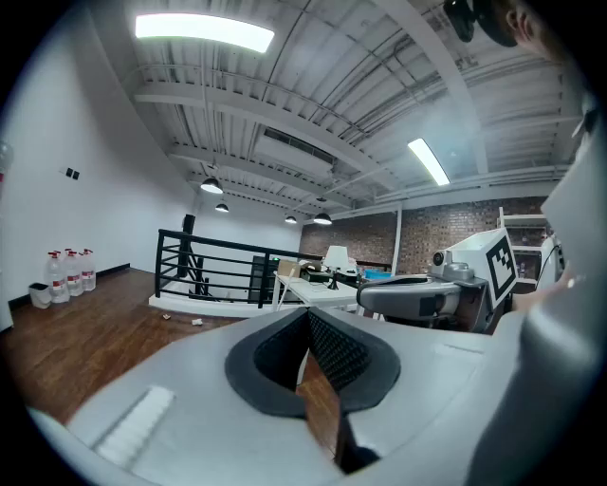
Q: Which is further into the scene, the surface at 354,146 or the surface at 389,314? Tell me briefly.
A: The surface at 354,146 is deeper.
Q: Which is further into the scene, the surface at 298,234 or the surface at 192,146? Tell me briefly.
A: The surface at 298,234 is deeper.
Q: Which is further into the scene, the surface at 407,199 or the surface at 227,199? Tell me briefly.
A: The surface at 227,199 is deeper.
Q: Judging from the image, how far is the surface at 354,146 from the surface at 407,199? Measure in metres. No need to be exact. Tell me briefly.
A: roughly 2.0m
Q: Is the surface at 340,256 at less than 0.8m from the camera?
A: no
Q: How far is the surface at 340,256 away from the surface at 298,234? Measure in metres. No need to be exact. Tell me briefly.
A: About 6.6m apart.
